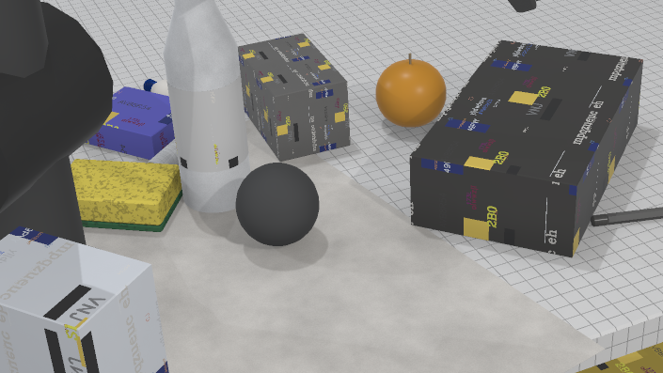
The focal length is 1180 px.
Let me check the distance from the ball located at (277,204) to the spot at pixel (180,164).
~4.9in
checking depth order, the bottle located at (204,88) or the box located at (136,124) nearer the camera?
the bottle
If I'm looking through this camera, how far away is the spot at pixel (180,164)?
~39.0in
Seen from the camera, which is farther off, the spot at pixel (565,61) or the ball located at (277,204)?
the spot at pixel (565,61)
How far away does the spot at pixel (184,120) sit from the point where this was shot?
~37.6in
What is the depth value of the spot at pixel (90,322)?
~24.0in
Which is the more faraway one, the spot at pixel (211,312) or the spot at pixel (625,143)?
the spot at pixel (625,143)
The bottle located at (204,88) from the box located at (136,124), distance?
~6.6in
